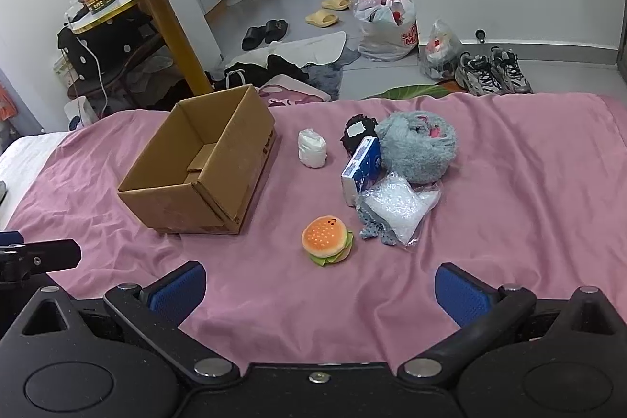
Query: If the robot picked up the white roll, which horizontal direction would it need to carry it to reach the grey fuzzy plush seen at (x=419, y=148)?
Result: right
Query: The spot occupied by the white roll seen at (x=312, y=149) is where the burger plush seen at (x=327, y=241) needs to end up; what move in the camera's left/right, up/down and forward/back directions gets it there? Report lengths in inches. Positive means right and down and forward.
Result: (-0.7, -4.1, 4.1)
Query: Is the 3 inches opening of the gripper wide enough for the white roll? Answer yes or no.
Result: Yes
